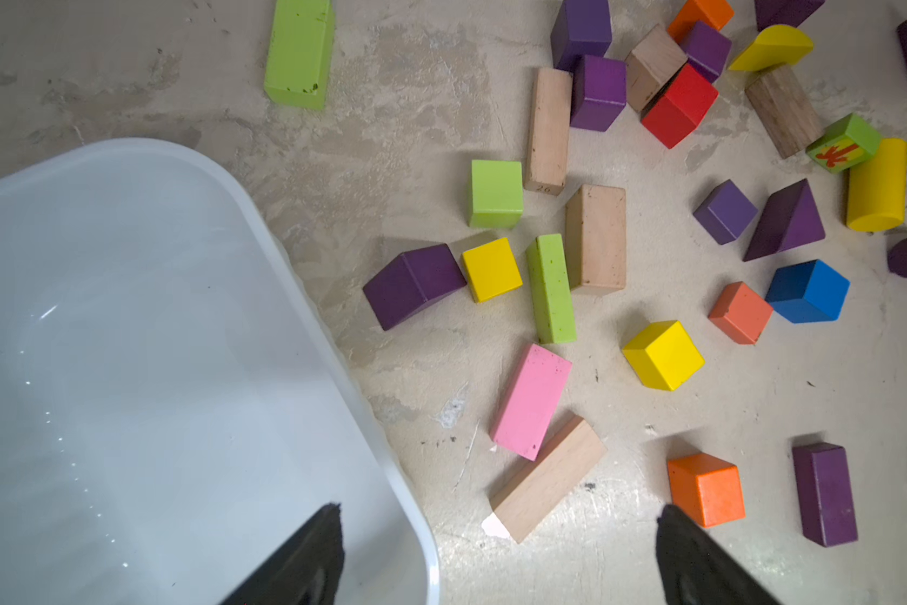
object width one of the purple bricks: 0.030 m
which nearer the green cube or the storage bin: the storage bin
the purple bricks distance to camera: 0.196 m
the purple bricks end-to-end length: 0.056 m
